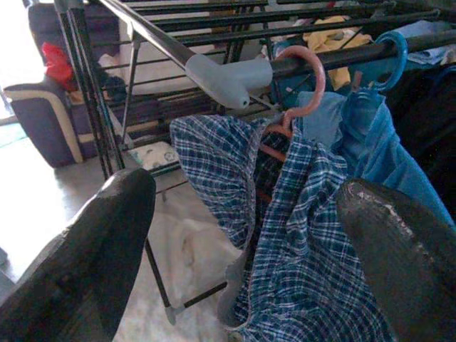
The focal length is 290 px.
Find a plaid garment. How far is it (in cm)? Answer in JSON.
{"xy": [296, 288], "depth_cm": 36.7}
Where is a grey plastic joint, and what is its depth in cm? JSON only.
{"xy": [229, 82], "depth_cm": 20.6}
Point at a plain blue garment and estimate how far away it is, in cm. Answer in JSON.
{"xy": [353, 126], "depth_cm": 39.6}
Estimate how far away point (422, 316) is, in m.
0.063
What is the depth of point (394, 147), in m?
0.339
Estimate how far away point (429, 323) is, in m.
0.061
